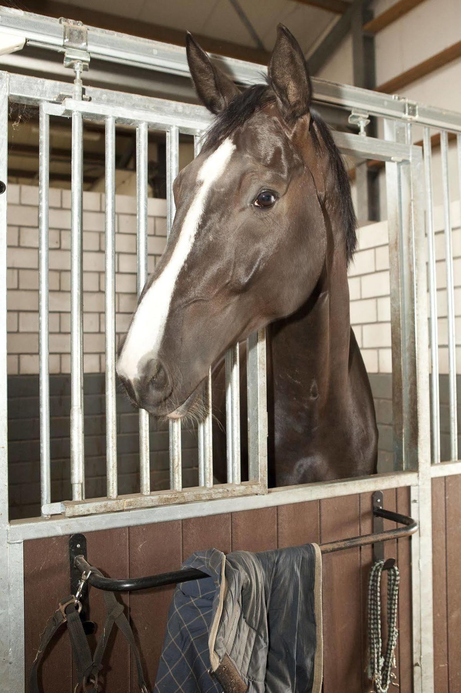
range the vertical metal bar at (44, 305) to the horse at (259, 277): 1.7 ft
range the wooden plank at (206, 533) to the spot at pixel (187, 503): 0.3 ft
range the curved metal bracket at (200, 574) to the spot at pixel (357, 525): 2.1 ft
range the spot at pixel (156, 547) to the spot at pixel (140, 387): 1.6 ft
